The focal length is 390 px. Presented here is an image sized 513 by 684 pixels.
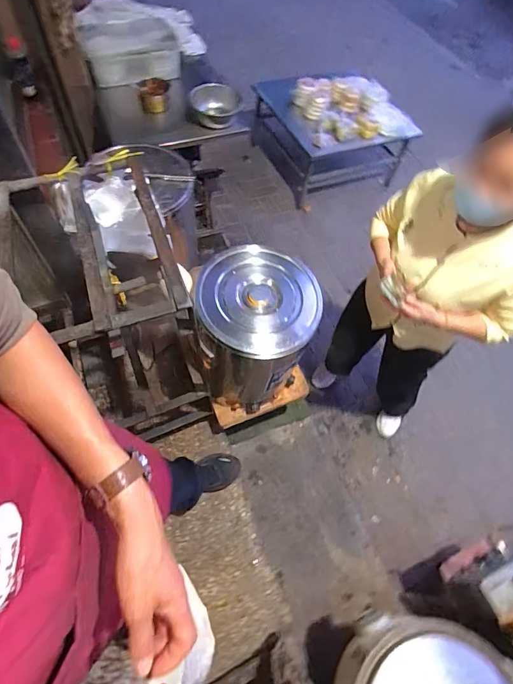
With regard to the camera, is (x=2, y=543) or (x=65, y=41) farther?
(x=65, y=41)

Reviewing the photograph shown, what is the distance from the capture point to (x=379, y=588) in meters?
1.547

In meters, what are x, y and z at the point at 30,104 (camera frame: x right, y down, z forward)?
(-0.892, -0.937, 1.427)

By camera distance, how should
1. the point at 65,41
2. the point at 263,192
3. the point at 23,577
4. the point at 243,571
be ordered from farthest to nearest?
the point at 263,192
the point at 65,41
the point at 243,571
the point at 23,577

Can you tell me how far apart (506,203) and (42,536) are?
104.6 centimetres

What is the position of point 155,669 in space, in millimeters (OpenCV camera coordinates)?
(-104, 330, 428)

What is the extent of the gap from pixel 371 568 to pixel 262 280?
119.9 centimetres

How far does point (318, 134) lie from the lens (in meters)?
2.410

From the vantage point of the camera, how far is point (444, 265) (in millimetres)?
1058

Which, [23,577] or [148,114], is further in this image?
[148,114]

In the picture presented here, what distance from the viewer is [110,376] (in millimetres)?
1602

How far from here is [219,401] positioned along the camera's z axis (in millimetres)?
1417

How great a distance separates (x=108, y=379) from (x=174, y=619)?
1.293 meters

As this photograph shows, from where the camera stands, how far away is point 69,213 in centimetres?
97.0

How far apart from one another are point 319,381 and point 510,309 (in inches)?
41.54

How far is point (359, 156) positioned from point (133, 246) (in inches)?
79.52

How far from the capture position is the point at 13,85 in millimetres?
1409

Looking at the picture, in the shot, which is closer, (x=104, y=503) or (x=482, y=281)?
(x=104, y=503)

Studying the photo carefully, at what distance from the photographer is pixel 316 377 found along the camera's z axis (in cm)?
200.0

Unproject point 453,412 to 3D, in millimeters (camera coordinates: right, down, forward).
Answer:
(1018, 351, 2095)

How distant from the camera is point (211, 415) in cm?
143.9

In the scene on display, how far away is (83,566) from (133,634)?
0.283 feet

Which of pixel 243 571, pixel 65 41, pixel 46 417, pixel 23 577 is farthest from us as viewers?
pixel 65 41
